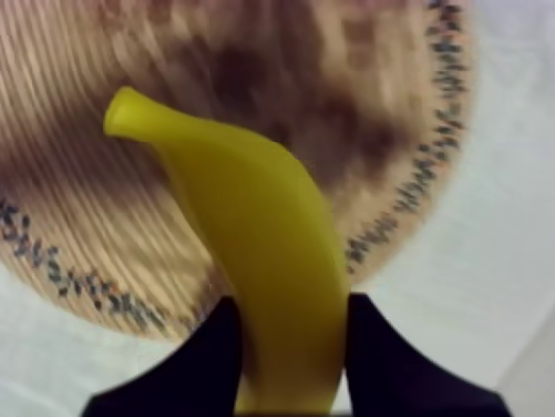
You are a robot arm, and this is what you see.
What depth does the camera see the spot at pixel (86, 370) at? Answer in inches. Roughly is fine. 10
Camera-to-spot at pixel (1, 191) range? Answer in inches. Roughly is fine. 8
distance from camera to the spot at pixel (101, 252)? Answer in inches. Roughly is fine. 9
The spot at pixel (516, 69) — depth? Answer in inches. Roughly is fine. 9
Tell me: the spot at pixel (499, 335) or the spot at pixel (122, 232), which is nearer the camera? spot at pixel (122, 232)
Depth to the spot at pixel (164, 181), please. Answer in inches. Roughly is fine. 9
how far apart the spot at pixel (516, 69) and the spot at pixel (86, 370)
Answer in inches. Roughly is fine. 14
